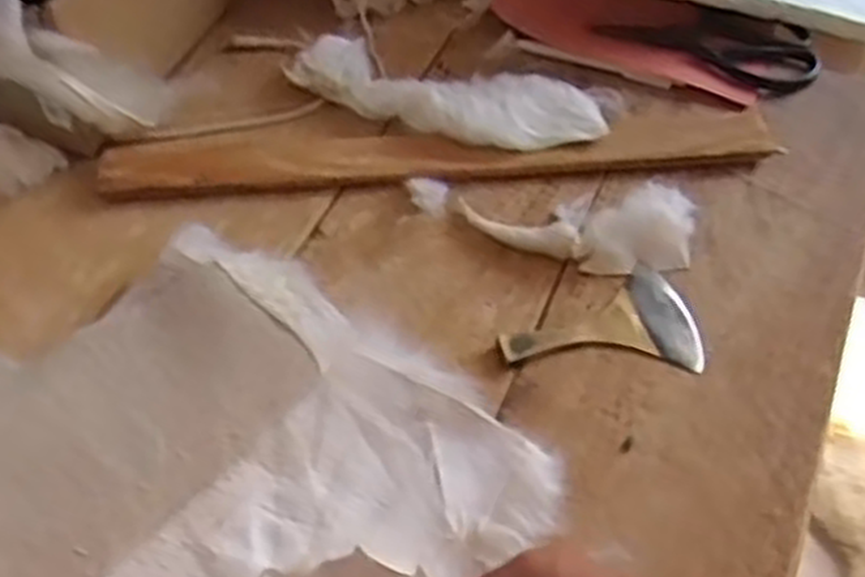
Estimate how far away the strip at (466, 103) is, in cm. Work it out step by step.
Opposite edges: (288, 64), (608, 130)
True size ~ 25.2 cm
Size in pixels = sqrt((608 - 288)**2 + (130 - 64)**2) = 327 px
Focal length ~ 970 px
Depth = focal length * true size / size in pixels = 970 * 25.2 / 327 = 74.8 cm
